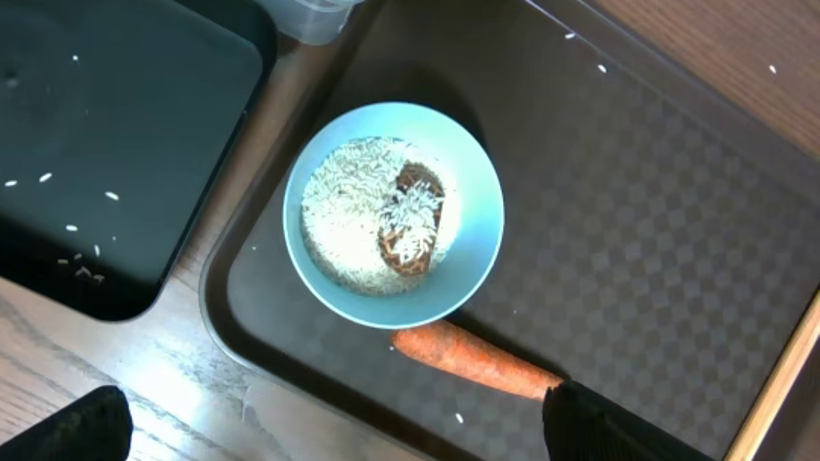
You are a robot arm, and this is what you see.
Suppose a robot must pull the black tray at (649, 287), not push it, so it lines up with the image centre. Which side of the black tray at (649, 287) should the gripper hold, left or right? Return JSON.
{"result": "left"}
From the camera's view, which side of the carrot at (441, 346), right or left, is farther from the gripper? Return JSON.
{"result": "right"}
Of the two upright gridlines in a rule-of-thirds overlay, which one, left or right, is closer to the black tray at (649, 287)? Return JSON.
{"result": "right"}
